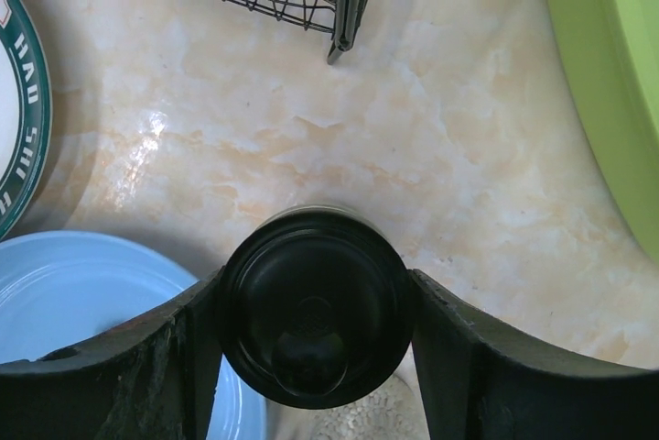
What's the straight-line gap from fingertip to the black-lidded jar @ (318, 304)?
approx. 36 millimetres
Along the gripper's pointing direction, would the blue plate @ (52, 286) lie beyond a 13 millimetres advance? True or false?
true
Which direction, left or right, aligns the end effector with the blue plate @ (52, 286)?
left
